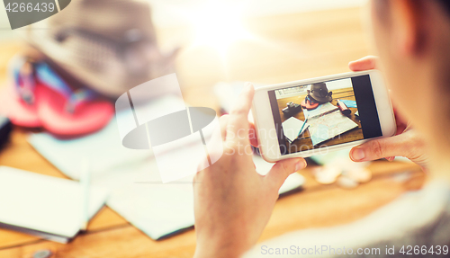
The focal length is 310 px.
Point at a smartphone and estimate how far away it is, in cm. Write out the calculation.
Position in the image: (322, 115)
Opposite edges: (256, 126), (389, 102)
Size in the image = sqrt((389 - 256)^2 + (126 - 102)^2) = 135 px
True size ≈ 11.9 cm
Distance = focal length * true size / size in the image = 310 * 11.9 / 135 = 27.3 cm
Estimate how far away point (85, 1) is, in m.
0.309
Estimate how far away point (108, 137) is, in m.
0.336
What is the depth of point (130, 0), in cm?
33.3
